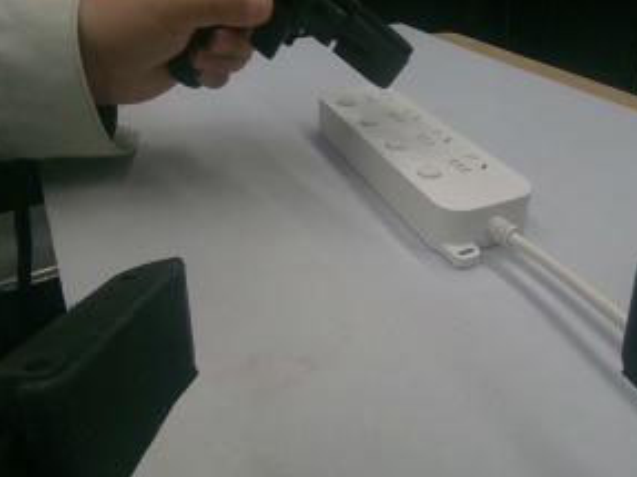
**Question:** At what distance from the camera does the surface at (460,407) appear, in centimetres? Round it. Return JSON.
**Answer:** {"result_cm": 19}

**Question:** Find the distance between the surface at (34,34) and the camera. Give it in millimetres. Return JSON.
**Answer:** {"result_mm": 285}

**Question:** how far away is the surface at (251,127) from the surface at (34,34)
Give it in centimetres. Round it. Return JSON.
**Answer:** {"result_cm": 17}

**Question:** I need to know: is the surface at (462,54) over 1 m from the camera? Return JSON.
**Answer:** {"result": false}

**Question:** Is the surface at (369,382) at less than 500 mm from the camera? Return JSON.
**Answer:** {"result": true}

